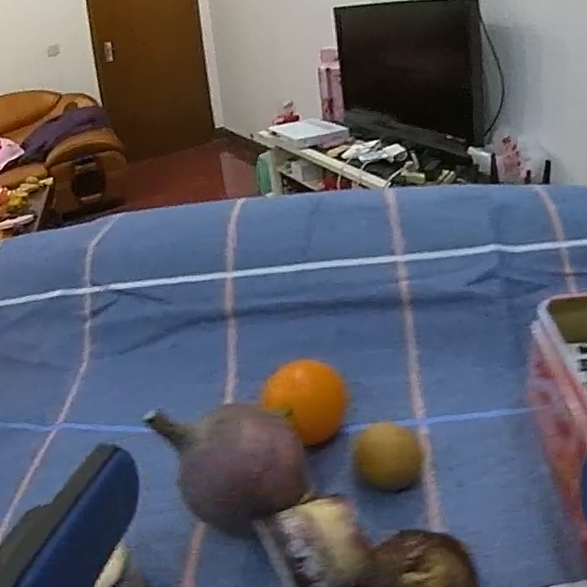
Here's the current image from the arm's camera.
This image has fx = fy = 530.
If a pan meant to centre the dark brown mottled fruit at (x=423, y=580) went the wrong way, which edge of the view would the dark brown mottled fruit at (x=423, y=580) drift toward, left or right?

Right.

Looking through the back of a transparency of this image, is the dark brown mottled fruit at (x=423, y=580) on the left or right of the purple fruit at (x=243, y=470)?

Left.

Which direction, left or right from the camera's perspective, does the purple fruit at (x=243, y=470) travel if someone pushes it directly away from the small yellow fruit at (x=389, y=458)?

Left.

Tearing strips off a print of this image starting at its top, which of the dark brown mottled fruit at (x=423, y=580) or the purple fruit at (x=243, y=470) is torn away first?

The purple fruit.

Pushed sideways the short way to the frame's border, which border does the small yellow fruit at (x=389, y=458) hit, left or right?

Right.

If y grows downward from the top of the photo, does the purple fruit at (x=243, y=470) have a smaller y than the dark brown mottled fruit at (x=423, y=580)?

Yes.

